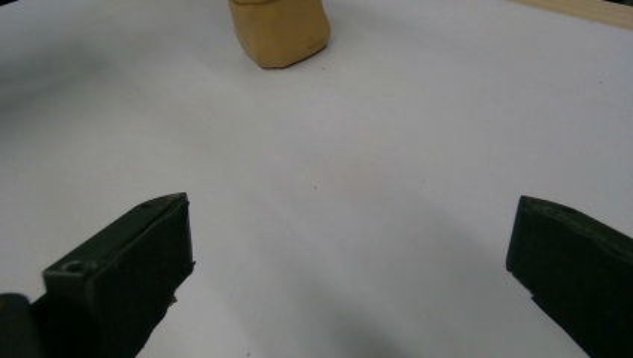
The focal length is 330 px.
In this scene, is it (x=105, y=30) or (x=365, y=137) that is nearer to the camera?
(x=365, y=137)

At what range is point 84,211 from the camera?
0.703ft

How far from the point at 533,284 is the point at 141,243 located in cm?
8.9

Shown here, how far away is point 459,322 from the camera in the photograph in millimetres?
146

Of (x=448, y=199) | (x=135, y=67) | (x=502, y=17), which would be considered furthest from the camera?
(x=135, y=67)

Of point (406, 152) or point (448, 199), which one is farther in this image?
point (406, 152)

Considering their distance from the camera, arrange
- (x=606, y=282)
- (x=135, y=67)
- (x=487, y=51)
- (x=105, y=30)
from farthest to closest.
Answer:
(x=105, y=30)
(x=135, y=67)
(x=487, y=51)
(x=606, y=282)

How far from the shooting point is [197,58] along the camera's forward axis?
0.316 m

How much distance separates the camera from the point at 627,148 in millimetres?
190

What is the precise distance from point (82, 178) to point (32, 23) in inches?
13.68

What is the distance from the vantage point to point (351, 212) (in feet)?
0.621

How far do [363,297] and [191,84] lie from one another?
0.773 ft

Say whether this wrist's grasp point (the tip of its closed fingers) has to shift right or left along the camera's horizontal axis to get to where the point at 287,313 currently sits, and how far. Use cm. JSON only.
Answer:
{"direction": "left", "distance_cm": 2.3}

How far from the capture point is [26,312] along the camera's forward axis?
0.167 feet

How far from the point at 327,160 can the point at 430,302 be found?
0.106 metres

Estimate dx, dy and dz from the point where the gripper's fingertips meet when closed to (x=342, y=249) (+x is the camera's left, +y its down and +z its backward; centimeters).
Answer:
(-0.6, 3.2, -6.3)

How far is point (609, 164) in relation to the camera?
0.609 ft

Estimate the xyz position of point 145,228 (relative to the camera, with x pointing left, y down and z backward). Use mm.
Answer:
(35, 10, -67)

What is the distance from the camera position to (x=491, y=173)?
0.193 m

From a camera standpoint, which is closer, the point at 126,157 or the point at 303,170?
the point at 303,170

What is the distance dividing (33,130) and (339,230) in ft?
0.919

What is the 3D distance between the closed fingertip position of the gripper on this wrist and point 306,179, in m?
0.097

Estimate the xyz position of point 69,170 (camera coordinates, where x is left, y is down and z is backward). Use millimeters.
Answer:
(184, -6, -240)

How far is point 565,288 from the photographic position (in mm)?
69

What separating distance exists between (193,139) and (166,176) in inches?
1.44

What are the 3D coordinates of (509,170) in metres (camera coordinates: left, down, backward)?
(-0.116, -0.005, -0.192)

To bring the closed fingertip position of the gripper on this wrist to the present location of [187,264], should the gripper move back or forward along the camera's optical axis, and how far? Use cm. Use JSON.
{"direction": "back", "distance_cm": 3.3}
